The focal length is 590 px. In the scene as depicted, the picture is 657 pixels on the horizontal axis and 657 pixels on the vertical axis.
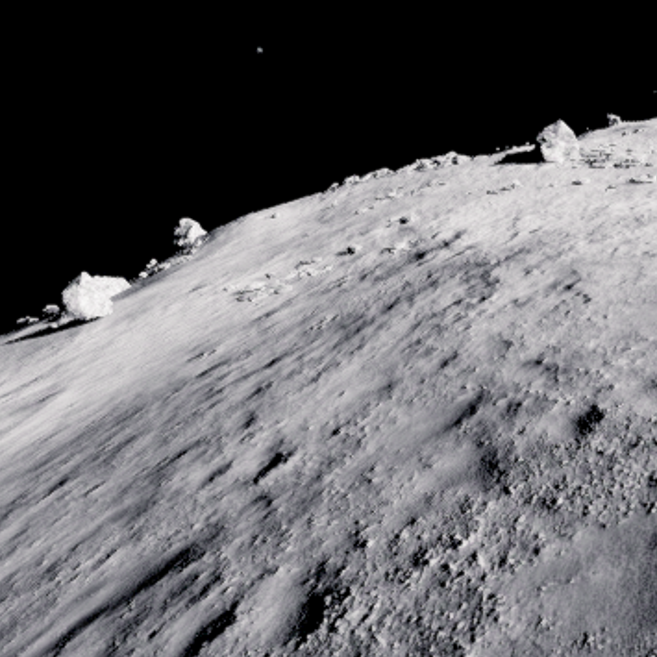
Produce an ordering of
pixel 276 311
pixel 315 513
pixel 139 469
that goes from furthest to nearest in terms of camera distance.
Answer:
pixel 276 311, pixel 139 469, pixel 315 513

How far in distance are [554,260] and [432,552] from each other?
37.4 feet

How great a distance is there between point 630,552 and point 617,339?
15.3 ft

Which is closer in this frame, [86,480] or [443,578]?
[443,578]

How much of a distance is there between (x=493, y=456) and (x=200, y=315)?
22.6 meters

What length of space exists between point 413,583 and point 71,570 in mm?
5664

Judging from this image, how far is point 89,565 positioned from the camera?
28.6ft

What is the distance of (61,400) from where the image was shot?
21398 millimetres

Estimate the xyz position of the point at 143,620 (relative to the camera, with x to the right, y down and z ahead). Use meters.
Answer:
(-1.76, 2.82, 6.53)

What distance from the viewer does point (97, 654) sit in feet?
20.8

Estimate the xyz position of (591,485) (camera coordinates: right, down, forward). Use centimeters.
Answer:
(229, 134, 510)

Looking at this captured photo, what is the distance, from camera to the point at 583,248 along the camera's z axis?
50.1 feet

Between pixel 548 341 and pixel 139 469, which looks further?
pixel 139 469

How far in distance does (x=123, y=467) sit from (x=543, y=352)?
819cm

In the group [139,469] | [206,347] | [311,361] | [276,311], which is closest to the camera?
[139,469]

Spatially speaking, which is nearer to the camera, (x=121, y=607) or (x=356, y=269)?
(x=121, y=607)

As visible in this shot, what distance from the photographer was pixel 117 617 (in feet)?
22.6

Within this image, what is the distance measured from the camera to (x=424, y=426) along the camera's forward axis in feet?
26.4

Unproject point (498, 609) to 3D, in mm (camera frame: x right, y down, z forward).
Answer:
(1193, 1902, 4240)

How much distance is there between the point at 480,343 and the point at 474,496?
16.0 feet

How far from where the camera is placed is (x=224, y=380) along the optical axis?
15617mm

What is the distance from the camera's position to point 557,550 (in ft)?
14.9

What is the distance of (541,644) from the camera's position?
3740 millimetres
